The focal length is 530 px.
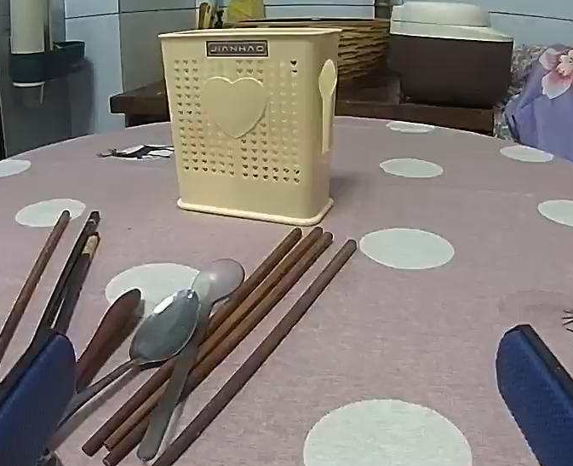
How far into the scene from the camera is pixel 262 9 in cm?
134.2

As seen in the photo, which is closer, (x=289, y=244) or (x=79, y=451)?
(x=79, y=451)

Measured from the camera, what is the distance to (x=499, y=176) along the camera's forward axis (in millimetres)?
538

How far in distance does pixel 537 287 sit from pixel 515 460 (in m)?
0.161

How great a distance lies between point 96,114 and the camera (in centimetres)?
117.8

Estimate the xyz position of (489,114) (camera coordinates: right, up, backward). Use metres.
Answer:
(0.368, 0.209, -0.882)

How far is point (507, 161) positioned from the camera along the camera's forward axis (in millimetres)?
587

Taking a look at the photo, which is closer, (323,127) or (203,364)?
(203,364)

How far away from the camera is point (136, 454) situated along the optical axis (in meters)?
0.206

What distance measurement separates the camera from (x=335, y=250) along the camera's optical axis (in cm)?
39.2

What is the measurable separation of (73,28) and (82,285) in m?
0.990

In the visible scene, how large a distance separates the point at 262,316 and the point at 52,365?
0.217 m

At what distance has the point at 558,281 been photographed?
330 millimetres

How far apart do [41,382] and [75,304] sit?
0.246 metres

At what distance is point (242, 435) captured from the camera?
22.1 centimetres

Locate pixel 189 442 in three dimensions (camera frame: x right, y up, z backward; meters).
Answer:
(-0.042, -0.093, -0.216)

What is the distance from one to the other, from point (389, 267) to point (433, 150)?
12.62 inches

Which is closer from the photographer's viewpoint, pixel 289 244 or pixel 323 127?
pixel 289 244

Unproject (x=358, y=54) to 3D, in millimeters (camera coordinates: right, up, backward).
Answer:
(146, 357, -1001)

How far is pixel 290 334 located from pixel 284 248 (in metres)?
0.102

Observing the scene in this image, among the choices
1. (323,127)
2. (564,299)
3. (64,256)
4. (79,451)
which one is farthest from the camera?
(323,127)

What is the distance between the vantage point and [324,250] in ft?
1.287

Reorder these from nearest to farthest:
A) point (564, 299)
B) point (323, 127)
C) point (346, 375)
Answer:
point (346, 375)
point (564, 299)
point (323, 127)
